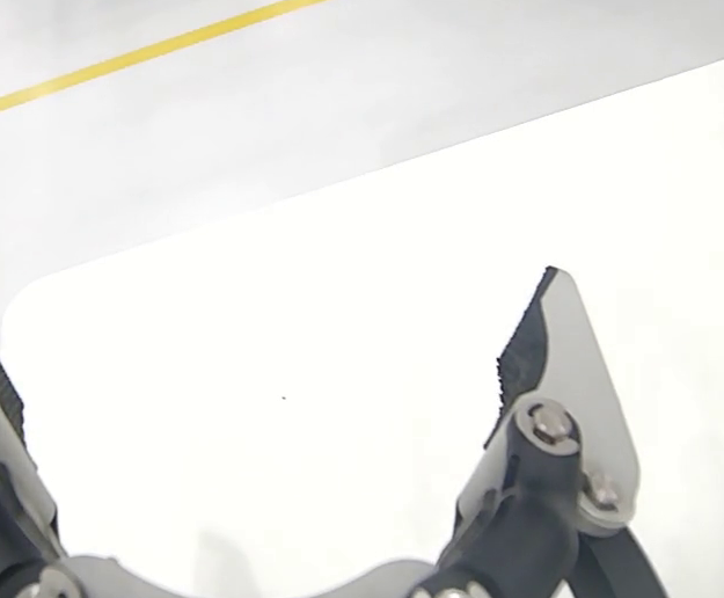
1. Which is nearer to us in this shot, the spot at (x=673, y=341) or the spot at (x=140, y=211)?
spot at (x=673, y=341)
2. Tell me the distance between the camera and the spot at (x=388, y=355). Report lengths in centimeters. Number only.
30.4
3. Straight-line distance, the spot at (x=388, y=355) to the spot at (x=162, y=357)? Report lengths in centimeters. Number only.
12.5
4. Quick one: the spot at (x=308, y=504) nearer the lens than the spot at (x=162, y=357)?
yes
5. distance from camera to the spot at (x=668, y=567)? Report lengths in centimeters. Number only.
24.9
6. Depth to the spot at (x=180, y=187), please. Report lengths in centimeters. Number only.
131.0
